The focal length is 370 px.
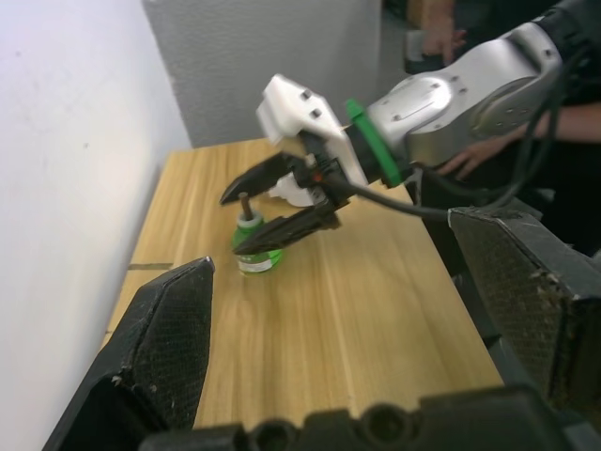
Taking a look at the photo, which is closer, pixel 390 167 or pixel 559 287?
pixel 559 287

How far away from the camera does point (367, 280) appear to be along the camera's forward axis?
12.57 inches

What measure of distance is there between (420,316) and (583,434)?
247 millimetres

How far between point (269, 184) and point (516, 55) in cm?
19.3

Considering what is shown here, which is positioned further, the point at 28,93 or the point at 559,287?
the point at 28,93

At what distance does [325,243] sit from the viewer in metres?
0.352

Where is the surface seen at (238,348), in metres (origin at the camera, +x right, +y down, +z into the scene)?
(-0.046, 0.091, 0.271)

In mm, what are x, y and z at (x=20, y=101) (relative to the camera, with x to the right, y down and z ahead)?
(-216, -95, 279)

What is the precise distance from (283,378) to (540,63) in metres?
0.270

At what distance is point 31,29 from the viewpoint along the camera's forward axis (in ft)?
0.969

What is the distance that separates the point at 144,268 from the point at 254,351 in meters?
0.144

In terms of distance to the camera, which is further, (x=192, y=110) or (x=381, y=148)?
(x=192, y=110)

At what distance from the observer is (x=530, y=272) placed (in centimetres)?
7.0

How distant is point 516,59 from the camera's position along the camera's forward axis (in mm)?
241

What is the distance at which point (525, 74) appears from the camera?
23.5cm

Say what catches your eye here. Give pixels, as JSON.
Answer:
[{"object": "bottle", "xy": [253, 259]}]

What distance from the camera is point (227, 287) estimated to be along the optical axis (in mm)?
318

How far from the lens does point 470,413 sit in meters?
0.051
